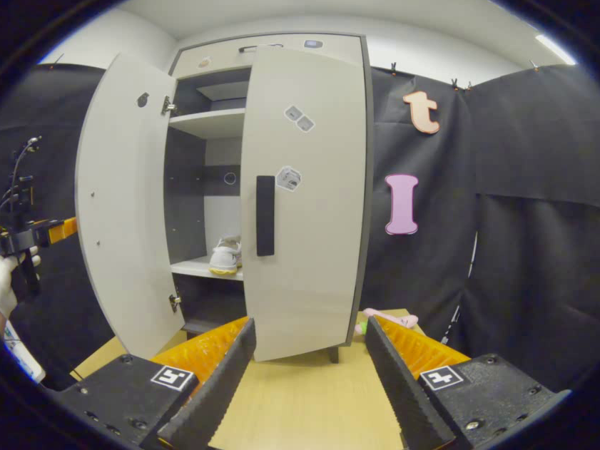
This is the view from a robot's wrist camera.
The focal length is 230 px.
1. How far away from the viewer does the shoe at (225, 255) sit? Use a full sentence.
The estimated depth of the shoe at (225, 255) from the camera is 21.1 in.
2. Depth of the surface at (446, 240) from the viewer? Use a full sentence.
Along the camera's viewing axis, the surface at (446, 240) is 40.2 in out.
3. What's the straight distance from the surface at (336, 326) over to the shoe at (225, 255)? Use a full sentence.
Measured point to point, the surface at (336, 326) and the shoe at (225, 255) are 13.8 in apart.
